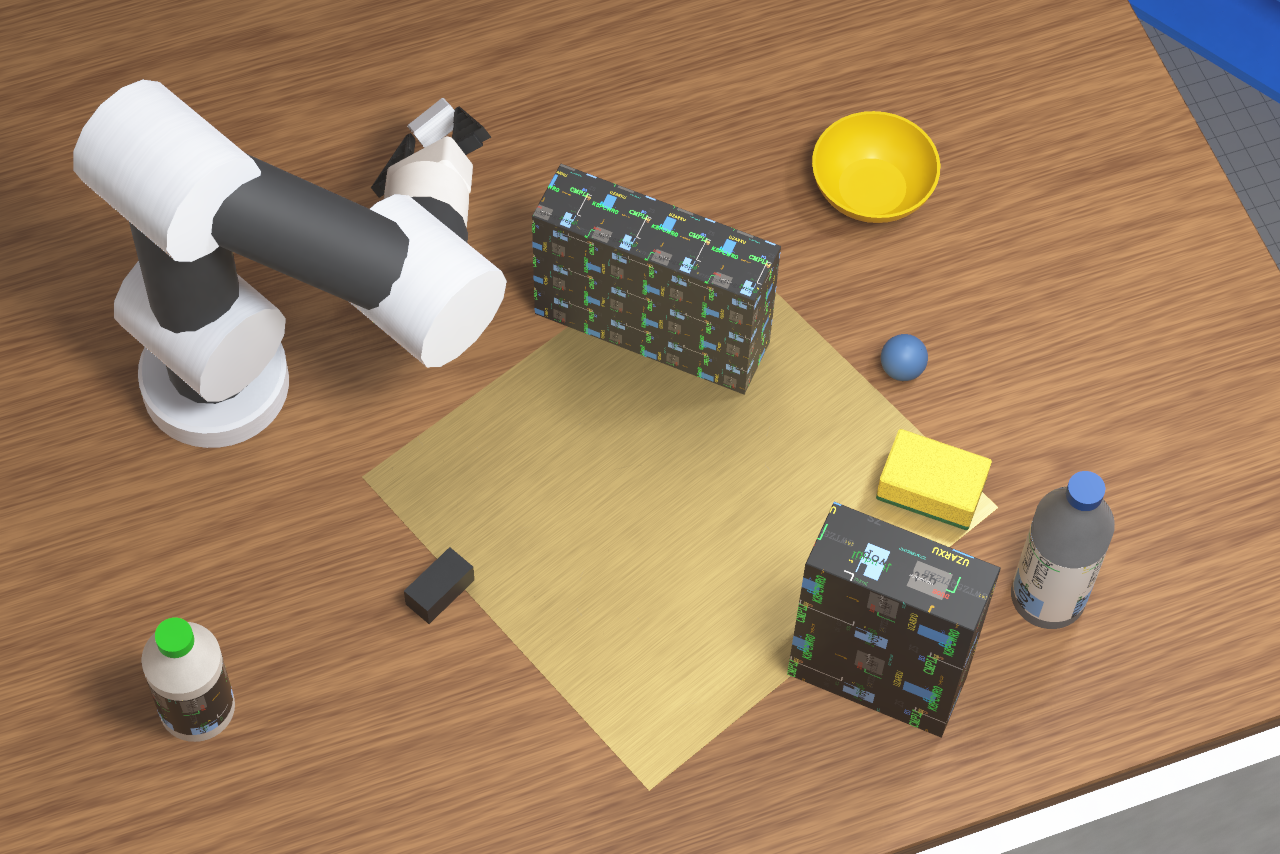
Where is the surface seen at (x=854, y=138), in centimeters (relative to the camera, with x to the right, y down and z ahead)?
(20.3, -27.3, 255.9)

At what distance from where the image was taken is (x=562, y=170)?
2360mm

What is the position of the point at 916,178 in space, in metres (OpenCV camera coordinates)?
(0.261, -0.234, 2.547)

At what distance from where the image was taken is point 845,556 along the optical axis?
2125 mm

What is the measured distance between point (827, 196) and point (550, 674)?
528 millimetres

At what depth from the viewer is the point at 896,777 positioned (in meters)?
2.27

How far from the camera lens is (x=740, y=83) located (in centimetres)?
261.1

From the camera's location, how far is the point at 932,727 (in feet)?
7.47

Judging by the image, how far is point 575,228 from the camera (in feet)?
7.65

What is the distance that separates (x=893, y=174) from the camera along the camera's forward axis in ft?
8.39

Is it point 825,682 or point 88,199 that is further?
point 88,199

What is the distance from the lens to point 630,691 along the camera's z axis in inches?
90.72

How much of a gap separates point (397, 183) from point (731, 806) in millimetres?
601

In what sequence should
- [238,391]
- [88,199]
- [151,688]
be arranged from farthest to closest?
[88,199] → [238,391] → [151,688]

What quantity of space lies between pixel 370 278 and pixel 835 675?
512mm

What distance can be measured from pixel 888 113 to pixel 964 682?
568mm

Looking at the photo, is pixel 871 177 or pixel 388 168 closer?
pixel 388 168
